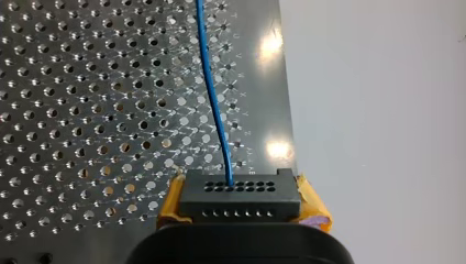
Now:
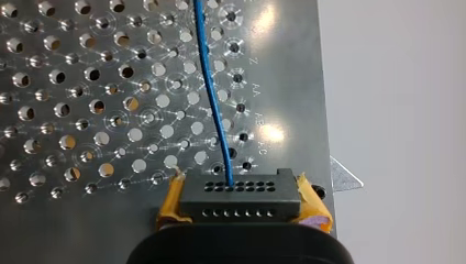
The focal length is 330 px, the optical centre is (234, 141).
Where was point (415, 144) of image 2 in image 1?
[365, 185]
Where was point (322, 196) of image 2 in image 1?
hidden
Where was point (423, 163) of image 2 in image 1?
[371, 198]
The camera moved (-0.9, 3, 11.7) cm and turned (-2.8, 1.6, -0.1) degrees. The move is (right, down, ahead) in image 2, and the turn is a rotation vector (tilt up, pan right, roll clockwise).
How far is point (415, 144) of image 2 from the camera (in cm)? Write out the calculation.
Same point in image 1: (365, 185)
Lens distortion: small
Without the rotation = (365, 185) rotated by (2.8, -1.6, 0.1) degrees = (354, 169)
Disparity in x = 354 - 415 = -61 px
Pixels from centre = 354 - 234 = 120 px
Depth = (focal length * move right - pixels from centre * move ahead) / disparity = (330 * (-0.9) - 120 * 11.7) / (-61) = (-297 - 1404) / (-61) = -1701 / (-61) = 27.9 cm
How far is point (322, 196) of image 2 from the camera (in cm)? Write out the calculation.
Same point in image 1: hidden, so can't triangulate
Estimated depth ~ 23.6 cm
